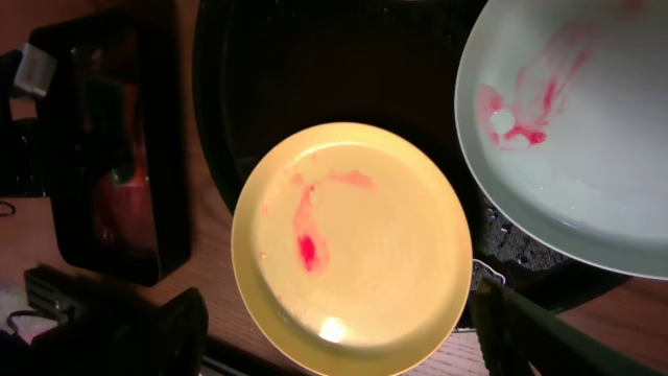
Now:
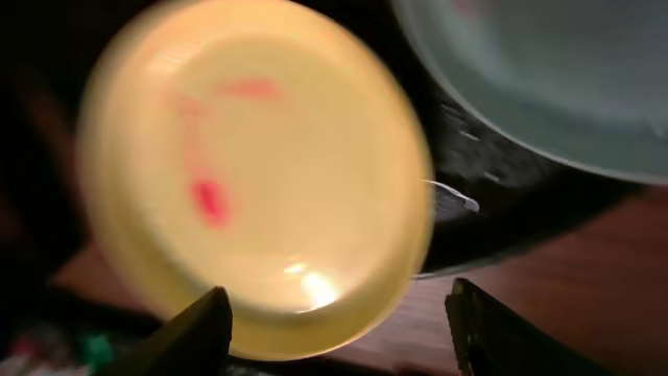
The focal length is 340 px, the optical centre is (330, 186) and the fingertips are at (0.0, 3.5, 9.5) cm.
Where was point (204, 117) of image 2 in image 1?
[316, 192]
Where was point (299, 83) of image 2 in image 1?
[386, 180]
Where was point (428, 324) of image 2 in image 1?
out of view
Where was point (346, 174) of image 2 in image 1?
[411, 246]
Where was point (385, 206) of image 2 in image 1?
[439, 272]
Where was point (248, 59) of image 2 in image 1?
[354, 160]
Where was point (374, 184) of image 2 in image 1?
[431, 255]
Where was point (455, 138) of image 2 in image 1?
[492, 230]
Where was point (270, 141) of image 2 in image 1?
[360, 215]
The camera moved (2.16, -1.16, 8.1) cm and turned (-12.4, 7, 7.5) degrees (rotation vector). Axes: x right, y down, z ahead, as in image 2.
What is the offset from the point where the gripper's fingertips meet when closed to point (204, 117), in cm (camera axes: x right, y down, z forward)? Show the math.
Match in image 1: (316, 192)
Lens distortion: small
With the camera's turn undone = (316, 192) rotated by (12.4, -7, -7.5) degrees = (269, 122)
Shift in x = 269 - 204 = 65 px
Pixels from centre = 269 - 330 = -61 px
Depth = (focal length * move right - pixels from centre * move ahead) / shift = (340 * 2.16 - (-61) * 8.1) / 65 = (734.4 - (-494.1)) / 65 = 1228.5 / 65 = 18.9 cm
Right of the camera = (x - centre x) * depth / focal length = (204 - 330) * 18.9 / 340 = -7.0 cm
Down from the camera = (y - centre y) * depth / focal length = (117 - 186) * 18.9 / 340 = -3.8 cm
From the fingertips = (right, down, depth) - fingertips = (-7.0, -3.8, 18.9) - (0.0, 3.5, 9.5) = (-7.0, -7.3, 9.4) cm
Between the fingers? no
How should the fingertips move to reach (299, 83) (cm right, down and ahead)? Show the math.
Match in image 1: (386, 180)
Lens distortion: small
With the camera's turn undone = (386, 180) rotated by (12.4, -7, -7.5) degrees = (339, 101)
Shift in x = 339 - 299 = 40 px
Pixels from centre = 339 - 330 = 9 px
Depth = (focal length * move right - pixels from centre * move ahead) / shift = (340 * 2.16 - 9 * 8.1) / 40 = (734.4 - 72.9) / 40 = 661.5 / 40 = 16.5 cm
Right of the camera = (x - centre x) * depth / focal length = (299 - 330) * 16.5 / 340 = -1.5 cm
Down from the camera = (y - centre y) * depth / focal length = (83 - 186) * 16.5 / 340 = -5.0 cm
From the fingertips = (right, down, depth) - fingertips = (-1.5, -5.0, 16.5) - (0.0, 3.5, 9.5) = (-1.5, -8.5, 7.0) cm
Between the fingers? no
